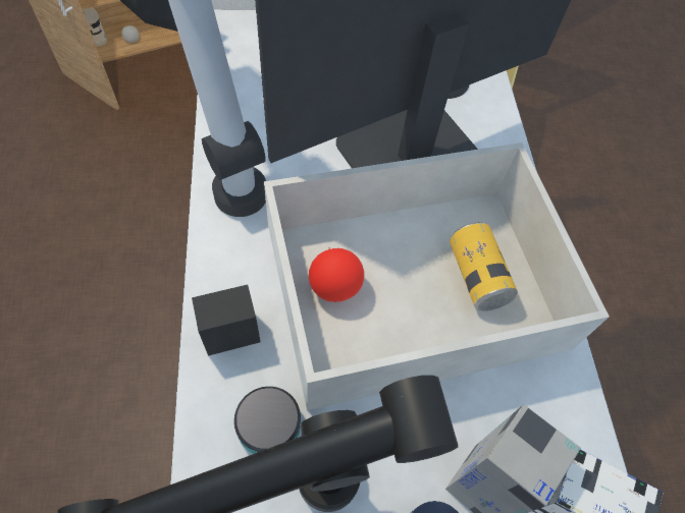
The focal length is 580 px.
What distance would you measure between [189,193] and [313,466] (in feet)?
5.43

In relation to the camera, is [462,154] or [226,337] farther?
[462,154]

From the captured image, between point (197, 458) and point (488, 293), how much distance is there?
0.45m

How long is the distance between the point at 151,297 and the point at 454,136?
3.932ft

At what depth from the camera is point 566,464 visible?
572 millimetres

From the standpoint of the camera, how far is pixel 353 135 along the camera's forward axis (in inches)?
40.23

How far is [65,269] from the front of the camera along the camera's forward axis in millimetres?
1887

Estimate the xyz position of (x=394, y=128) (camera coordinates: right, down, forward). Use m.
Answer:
(0.094, -0.229, 1.036)

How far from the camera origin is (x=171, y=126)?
221.0 centimetres

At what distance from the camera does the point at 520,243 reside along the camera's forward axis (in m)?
0.93

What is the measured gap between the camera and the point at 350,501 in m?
0.71

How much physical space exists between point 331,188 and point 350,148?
17.4cm

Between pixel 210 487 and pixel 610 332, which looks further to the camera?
pixel 610 332

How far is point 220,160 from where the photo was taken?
82.0 cm

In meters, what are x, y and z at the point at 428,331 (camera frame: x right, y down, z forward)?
(0.127, 0.110, 0.851)

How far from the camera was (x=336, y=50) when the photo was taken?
729 millimetres

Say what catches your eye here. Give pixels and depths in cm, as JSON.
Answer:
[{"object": "box", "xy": [514, 466], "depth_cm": 56.8}, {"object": "monitor", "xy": [386, 69], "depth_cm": 80.9}, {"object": "can", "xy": [482, 267], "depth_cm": 83.7}]

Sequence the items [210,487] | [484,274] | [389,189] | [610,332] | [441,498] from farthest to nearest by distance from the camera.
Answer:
[610,332]
[389,189]
[484,274]
[441,498]
[210,487]
